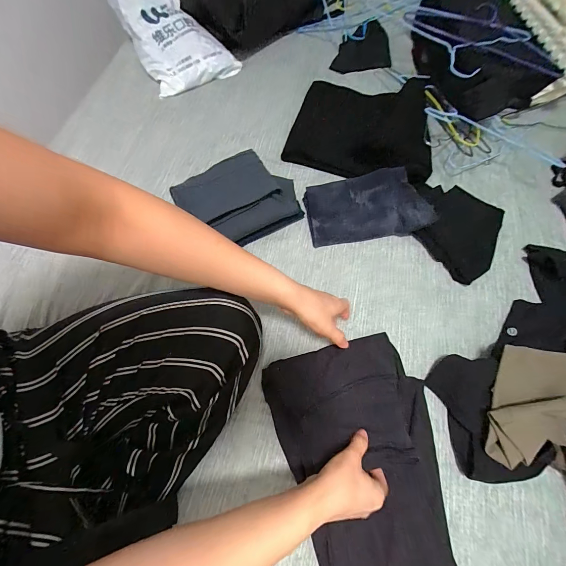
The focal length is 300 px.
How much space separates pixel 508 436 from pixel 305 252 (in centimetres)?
40.7

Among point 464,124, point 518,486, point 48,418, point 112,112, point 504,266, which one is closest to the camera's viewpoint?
point 48,418

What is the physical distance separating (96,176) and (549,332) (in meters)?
0.669

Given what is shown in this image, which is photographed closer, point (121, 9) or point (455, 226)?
point (455, 226)

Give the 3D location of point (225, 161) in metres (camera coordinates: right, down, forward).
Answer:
(-0.110, -0.232, 0.569)

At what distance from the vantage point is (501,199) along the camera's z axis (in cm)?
61.7

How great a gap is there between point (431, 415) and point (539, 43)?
87.9cm

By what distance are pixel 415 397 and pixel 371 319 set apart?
0.450 ft

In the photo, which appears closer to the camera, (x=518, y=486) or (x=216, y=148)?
(x=518, y=486)

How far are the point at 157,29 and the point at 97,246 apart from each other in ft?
2.518

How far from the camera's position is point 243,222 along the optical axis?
54.0cm

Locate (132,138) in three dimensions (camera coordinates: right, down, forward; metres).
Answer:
(-0.352, -0.338, 0.694)

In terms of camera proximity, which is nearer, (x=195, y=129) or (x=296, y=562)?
(x=296, y=562)

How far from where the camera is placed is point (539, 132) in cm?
69.7

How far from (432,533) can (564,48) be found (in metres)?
1.021

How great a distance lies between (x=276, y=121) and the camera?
697 mm

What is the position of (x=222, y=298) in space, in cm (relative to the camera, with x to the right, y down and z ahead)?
(-7.8, 2.1, 38.3)

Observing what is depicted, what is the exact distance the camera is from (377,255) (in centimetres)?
55.9

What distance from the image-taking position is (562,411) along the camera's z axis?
37.2 cm

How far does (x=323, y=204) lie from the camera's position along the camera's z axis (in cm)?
57.5

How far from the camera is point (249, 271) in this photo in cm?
33.8

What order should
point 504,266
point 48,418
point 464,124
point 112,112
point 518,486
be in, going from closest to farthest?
point 48,418
point 518,486
point 504,266
point 464,124
point 112,112

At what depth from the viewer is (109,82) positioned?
74.7cm
